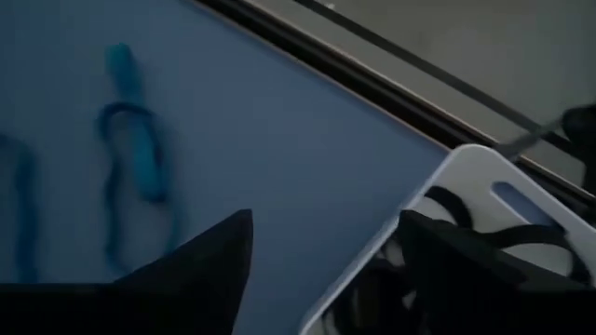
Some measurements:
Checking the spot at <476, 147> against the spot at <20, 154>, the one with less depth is the spot at <476, 147>.
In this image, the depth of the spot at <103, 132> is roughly 26 cm.
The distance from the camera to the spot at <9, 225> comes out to 23 cm.
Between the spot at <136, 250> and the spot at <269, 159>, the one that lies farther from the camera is the spot at <269, 159>.
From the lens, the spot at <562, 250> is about 23 cm away.
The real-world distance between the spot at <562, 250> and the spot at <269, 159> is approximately 24 cm.
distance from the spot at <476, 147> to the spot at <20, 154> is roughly 36 cm
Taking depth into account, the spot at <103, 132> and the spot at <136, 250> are 11 cm apart.
